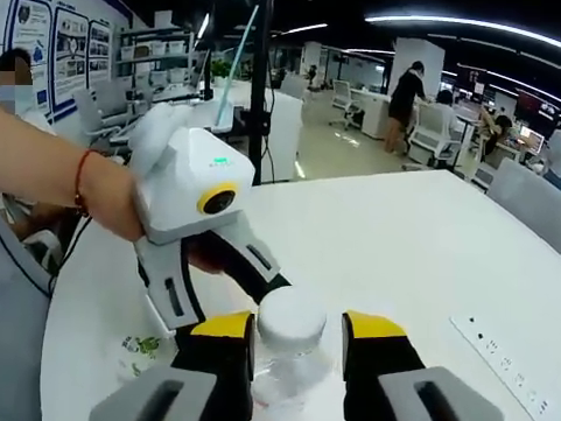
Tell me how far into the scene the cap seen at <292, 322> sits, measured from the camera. 0.100 m.
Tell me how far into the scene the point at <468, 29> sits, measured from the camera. 2.725 m.
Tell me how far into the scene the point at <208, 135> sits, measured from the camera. 0.145 m.
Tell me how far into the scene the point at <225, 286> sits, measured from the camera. 0.324 m.
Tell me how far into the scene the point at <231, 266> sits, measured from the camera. 0.198 m.
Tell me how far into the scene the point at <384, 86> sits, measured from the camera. 4.698 m.
